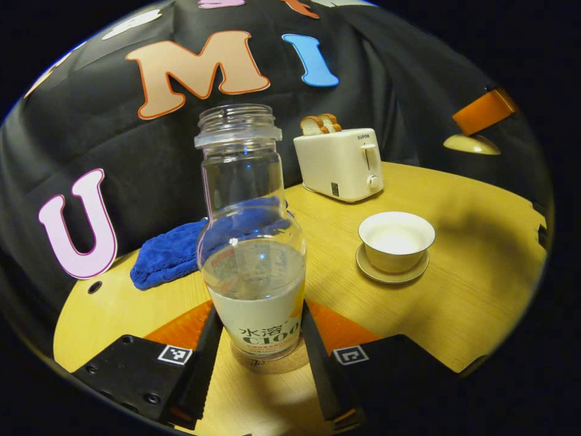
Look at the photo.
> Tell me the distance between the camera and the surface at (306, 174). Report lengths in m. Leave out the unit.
0.463
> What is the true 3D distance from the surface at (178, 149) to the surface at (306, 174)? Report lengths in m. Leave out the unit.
0.310
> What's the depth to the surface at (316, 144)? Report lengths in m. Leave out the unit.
0.368
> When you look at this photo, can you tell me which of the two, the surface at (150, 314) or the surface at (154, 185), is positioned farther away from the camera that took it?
surface at (154, 185)
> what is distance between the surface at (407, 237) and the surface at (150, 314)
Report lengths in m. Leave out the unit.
0.341
